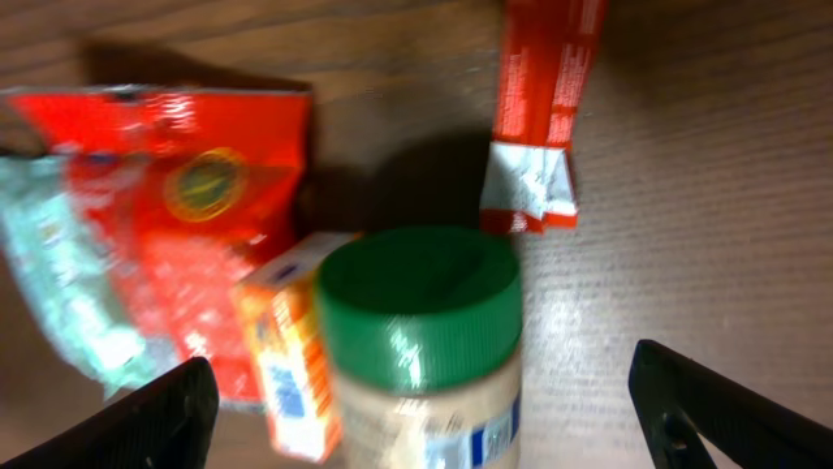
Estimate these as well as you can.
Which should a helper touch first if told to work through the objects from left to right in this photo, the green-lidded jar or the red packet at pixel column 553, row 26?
The green-lidded jar.

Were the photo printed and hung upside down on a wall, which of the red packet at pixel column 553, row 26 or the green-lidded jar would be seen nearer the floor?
The red packet.

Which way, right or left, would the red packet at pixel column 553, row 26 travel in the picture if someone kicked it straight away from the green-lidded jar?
Right.

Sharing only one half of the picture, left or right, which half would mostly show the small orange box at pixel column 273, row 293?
Left.

